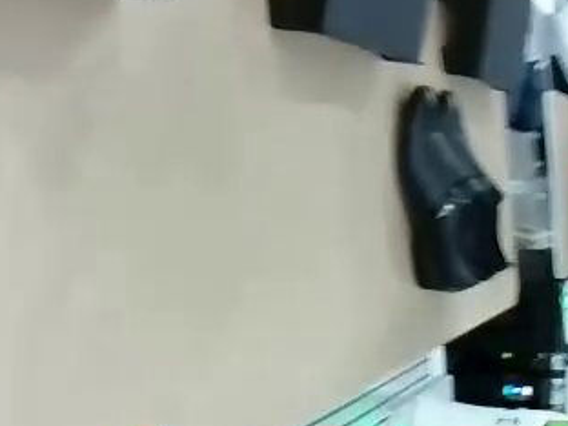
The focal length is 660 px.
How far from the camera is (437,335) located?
897 mm

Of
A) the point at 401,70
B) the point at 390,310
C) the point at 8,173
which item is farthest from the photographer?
the point at 401,70

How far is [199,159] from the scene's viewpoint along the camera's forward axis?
0.55 meters

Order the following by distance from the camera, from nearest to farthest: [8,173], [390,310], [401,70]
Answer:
[8,173]
[390,310]
[401,70]

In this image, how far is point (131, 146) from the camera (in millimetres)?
491

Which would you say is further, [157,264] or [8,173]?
[157,264]

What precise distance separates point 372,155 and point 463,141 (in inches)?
6.39

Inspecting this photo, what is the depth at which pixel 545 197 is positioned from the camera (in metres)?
1.98

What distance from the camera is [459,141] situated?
85.7cm

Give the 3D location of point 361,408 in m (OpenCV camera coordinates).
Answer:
(0.116, 0.299, 0.975)

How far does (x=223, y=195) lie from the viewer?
1.863ft

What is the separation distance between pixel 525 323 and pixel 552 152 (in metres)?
0.54

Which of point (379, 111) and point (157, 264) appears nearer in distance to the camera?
point (157, 264)

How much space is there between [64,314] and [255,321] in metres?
0.20

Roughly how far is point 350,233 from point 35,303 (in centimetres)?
39.6

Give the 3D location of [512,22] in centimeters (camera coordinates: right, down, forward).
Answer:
(36.4, -31.5, 100.0)

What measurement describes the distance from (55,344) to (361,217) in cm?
41.5

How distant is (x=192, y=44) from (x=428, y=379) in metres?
0.83

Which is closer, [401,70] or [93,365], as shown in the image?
[93,365]

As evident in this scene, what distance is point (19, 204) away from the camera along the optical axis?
409 millimetres

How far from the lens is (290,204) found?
645 mm

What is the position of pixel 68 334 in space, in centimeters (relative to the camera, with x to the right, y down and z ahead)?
(-14.9, 8.0, 43.2)

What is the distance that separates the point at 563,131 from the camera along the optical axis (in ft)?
6.61
